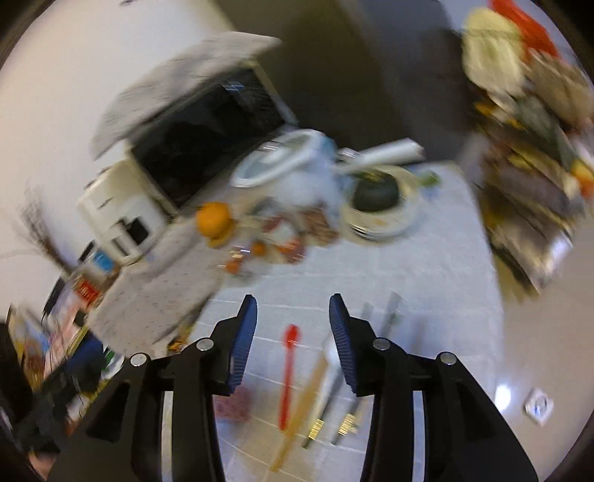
**How far is the surface at x=98, y=239 from me, looking through this camera?
1. 552 millimeters
2. 848 millimeters**
1.

**What's the camera's distance to the surface at x=319, y=414?
1. 436 millimeters
2. 152 millimeters
3. 257 millimeters**
3.

**Distance of the surface at x=411, y=359 from the lens?
1. 195 millimeters
2. 72 millimeters
3. 118 millimeters
4. 322 millimeters**
2.

**What's the depth to the surface at x=245, y=243?
1. 503 millimeters
2. 237 millimeters**
1.

**Where along the depth axis is the surface at x=234, y=289, counting from the camera?
1. 531 millimeters
2. 1025 millimeters**
1.

**Depth of the surface at x=308, y=261 from the viewer?
1. 314 millimeters
2. 476 millimeters
3. 207 millimeters**
2.

**How far into the scene is the surface at x=325, y=99, counting from the camera?
1. 1035 millimeters
2. 2511 millimeters
3. 665 millimeters
4. 1612 millimeters**
3.

